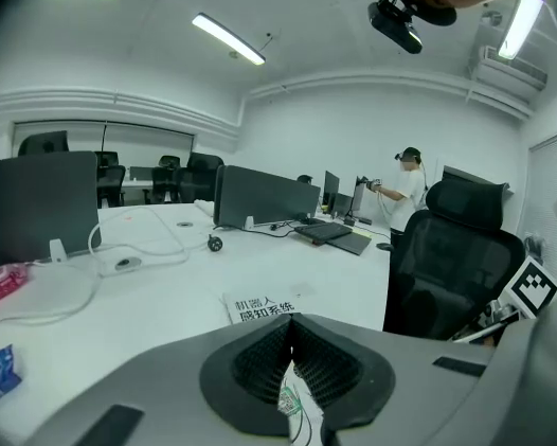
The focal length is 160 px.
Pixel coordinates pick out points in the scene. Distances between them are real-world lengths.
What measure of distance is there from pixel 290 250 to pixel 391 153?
2321 millimetres

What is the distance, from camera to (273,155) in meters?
3.047

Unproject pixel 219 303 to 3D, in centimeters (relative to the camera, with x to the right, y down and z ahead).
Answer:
(-10.5, 14.0, 25.4)

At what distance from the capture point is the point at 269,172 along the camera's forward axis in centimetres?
313.7

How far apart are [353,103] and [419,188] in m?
1.744

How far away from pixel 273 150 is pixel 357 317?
10.554 feet

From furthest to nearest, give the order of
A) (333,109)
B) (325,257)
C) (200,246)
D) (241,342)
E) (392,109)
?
(333,109) > (392,109) > (325,257) > (200,246) > (241,342)

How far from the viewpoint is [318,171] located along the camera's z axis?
8.388 ft

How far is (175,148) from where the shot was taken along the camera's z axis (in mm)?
2919

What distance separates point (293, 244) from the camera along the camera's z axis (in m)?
0.619

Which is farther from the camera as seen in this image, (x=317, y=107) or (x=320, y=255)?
(x=317, y=107)

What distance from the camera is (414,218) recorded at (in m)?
0.586

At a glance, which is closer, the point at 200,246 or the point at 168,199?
the point at 200,246

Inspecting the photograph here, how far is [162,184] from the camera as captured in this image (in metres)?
2.238

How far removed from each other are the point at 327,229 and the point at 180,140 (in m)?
3.634

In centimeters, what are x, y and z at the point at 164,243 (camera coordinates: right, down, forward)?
(-34.7, 5.6, 43.4)

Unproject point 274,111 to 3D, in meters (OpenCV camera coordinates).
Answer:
(-0.101, -2.271, 2.951)

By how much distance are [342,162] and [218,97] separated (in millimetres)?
2692

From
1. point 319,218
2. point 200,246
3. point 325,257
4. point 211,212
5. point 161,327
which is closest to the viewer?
point 161,327

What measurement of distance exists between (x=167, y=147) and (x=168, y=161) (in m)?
1.067

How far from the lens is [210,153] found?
11.143 ft

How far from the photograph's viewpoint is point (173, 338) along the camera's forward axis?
0.166 metres

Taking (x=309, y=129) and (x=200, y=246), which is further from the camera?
(x=309, y=129)
